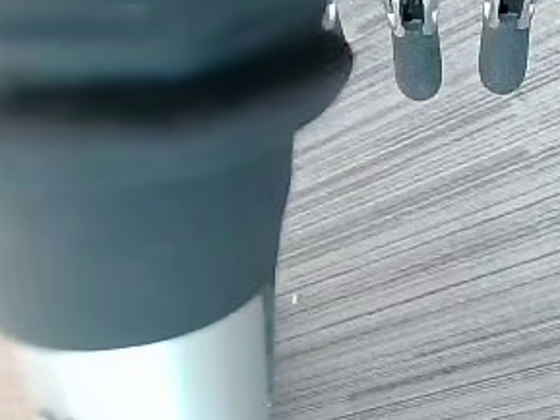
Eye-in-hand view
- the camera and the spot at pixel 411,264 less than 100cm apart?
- Yes.
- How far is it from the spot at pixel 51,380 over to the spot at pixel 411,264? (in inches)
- Roughly 23.7in.
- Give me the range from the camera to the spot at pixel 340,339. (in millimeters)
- Roughly 683mm.
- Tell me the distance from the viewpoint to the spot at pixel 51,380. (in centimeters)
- Roughly 7.2cm.
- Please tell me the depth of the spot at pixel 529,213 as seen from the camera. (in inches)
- Roughly 23.2in.
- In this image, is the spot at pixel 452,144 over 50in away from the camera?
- No.
